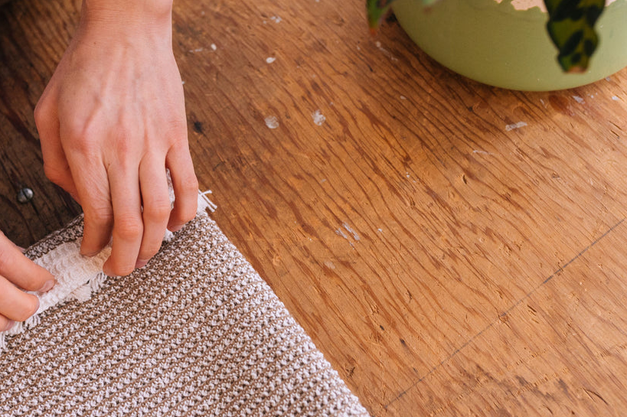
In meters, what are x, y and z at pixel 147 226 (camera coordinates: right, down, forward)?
(-0.12, 0.01, 0.42)

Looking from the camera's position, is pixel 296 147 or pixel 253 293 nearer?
pixel 253 293

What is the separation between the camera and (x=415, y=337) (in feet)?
1.53

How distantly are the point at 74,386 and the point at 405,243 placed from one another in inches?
10.6

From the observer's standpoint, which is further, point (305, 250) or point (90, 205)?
point (305, 250)

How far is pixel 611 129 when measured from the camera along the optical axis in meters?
0.54

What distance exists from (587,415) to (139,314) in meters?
0.32

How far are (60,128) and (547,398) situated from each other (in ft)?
1.30

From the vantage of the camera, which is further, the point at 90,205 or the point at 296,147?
the point at 296,147

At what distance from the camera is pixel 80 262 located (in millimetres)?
432

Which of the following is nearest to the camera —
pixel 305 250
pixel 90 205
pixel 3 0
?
pixel 90 205

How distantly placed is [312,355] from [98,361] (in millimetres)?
151

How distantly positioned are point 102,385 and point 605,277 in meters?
0.38

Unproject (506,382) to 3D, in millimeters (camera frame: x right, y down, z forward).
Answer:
(136, 124, 453)

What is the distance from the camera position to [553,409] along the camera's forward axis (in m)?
0.45

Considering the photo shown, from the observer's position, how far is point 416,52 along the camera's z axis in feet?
1.89

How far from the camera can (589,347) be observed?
46 cm

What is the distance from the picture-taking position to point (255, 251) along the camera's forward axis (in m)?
0.49

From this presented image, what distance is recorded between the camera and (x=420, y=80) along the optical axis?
0.56m

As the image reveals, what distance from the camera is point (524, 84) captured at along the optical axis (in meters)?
0.52

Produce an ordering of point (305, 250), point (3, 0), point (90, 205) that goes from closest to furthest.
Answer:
1. point (90, 205)
2. point (305, 250)
3. point (3, 0)

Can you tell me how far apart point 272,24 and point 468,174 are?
0.23m

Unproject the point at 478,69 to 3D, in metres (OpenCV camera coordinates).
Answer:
(0.14, -0.12, 0.52)
